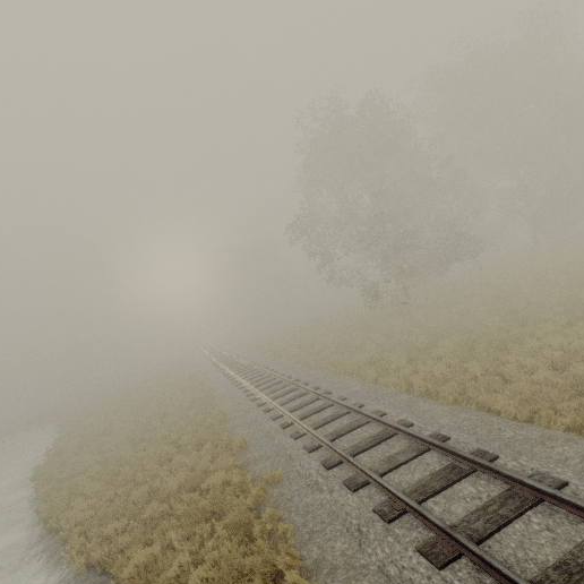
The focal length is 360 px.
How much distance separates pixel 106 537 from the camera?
31.1ft

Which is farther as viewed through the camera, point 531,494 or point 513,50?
point 513,50

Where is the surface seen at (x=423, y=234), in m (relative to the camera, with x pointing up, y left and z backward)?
(4.10, -9.55, -27.67)

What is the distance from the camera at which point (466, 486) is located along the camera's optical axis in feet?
21.0

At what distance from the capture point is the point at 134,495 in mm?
11138

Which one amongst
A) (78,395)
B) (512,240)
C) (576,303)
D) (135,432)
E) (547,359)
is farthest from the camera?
(78,395)

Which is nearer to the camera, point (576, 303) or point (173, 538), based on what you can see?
point (173, 538)

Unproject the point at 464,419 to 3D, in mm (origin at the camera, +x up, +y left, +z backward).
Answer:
(-3108, -4126, -8976)

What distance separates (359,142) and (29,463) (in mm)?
34012

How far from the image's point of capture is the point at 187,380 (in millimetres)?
31075

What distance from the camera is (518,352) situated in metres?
12.4

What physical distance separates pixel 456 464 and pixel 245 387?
14.4 m

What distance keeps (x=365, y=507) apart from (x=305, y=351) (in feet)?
63.0

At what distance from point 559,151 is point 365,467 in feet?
102

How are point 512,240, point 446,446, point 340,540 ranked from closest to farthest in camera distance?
1. point 340,540
2. point 446,446
3. point 512,240

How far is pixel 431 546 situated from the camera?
5276 millimetres

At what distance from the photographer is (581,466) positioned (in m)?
6.24

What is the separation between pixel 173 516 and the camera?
9582 mm

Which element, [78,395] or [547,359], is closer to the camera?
[547,359]
